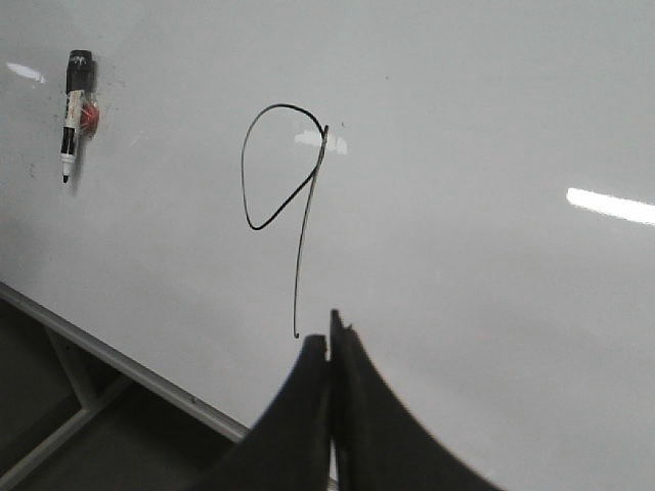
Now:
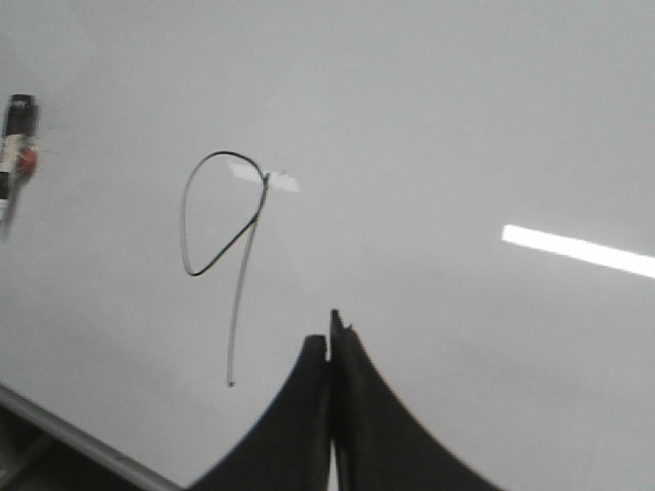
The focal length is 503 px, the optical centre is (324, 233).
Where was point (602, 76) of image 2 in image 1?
out of view
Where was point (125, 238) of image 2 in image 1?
[187, 193]
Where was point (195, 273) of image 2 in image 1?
[257, 227]
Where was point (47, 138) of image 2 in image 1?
[107, 94]
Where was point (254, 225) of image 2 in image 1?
[313, 179]
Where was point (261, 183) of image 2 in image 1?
[319, 136]
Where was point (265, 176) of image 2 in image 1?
[323, 129]
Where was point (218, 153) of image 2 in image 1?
[276, 106]
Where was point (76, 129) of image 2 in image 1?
[134, 84]
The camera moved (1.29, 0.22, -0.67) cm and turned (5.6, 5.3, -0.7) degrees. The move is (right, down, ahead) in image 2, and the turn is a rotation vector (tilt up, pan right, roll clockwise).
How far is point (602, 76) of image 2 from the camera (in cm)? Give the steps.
In image 1: out of view, so can't triangulate
Depth ≈ 33.4 cm
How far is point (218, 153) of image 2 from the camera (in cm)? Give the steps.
In image 1: (276, 106)
Lens distortion: small
Without the rotation = (276, 106) rotated by (-5.6, -5.3, 0.7) degrees = (231, 155)
Parallax in x = 231 − 218 = 13 px
Pixels from centre = 231 − 324 = -93 px
Depth = (focal length × move right − pixels from centre × move ahead) ÷ parallax = (503 × 1.29 − (-93) × (-0.67)) ÷ 13 = (648.87 − 62.31) ÷ 13 = 586.56 ÷ 13 = 45.1 cm
